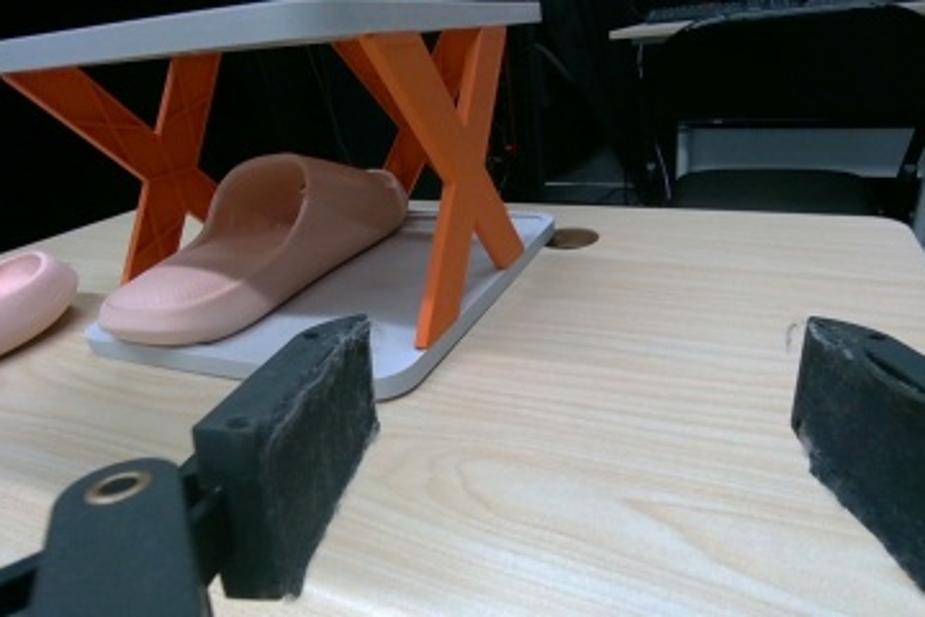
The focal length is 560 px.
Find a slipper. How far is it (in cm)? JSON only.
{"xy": [183, 294], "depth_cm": 31.4}
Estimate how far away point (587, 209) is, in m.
0.518
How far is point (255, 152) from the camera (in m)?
1.565
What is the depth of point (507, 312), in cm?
34.8
